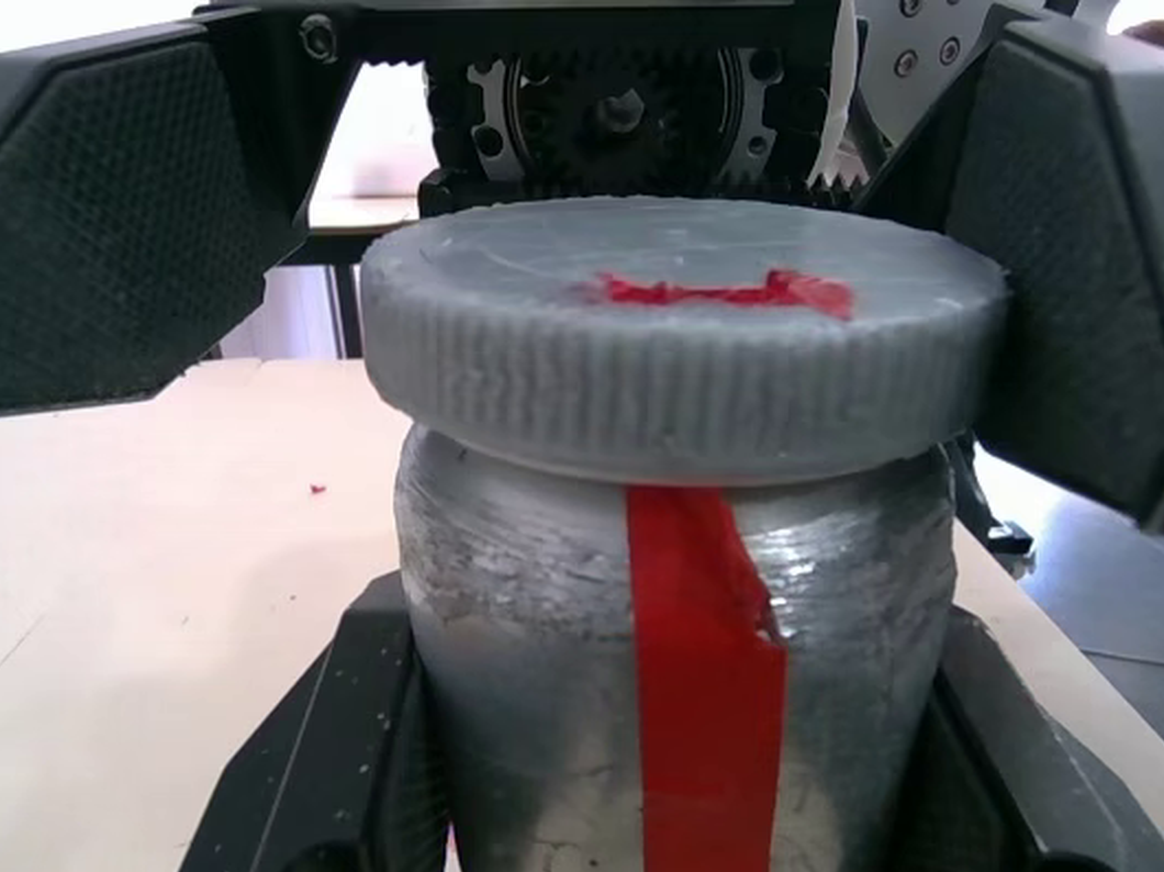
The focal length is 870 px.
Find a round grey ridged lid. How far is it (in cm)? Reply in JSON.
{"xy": [497, 345], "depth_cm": 5.4}
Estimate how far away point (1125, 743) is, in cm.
27.1
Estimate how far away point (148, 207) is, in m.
0.070
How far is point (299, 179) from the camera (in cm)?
9.7
